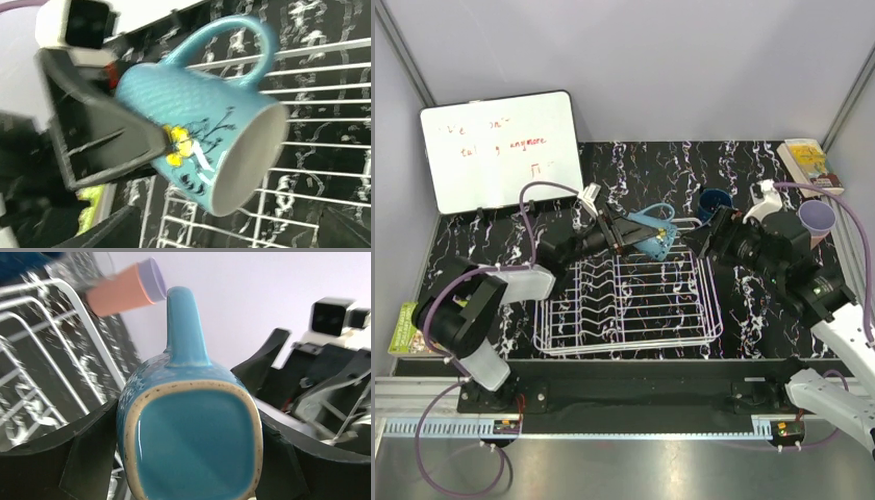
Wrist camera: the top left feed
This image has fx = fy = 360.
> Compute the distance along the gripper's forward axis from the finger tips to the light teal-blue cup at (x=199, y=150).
Roughly 6 centimeters.
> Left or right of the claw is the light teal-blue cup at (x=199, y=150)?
That's left.
